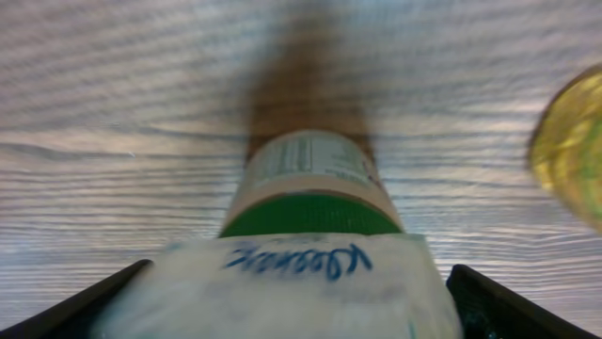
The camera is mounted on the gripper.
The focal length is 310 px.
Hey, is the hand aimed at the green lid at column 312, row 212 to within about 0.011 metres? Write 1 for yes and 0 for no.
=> 0
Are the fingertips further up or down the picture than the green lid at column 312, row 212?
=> down
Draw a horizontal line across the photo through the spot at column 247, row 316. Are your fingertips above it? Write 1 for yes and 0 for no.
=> 1
